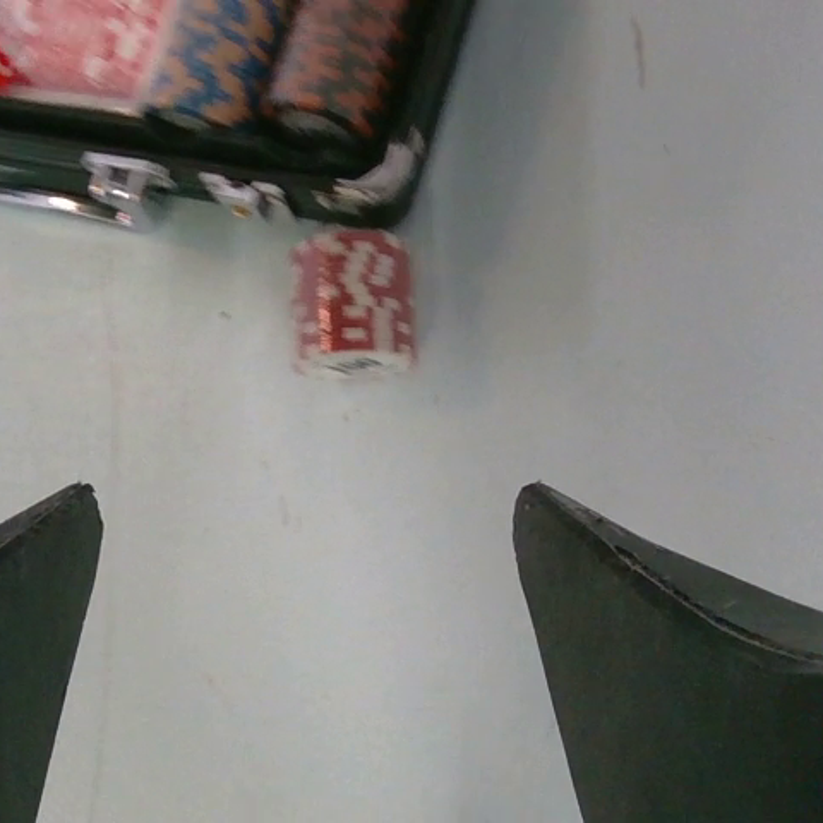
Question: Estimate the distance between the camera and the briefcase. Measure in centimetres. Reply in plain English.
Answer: The estimated depth of the briefcase from the camera is 26.5 cm.

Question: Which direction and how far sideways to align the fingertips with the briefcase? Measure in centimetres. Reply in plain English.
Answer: The side-to-side move that centers the gripper on the briefcase is 8.1 cm left.

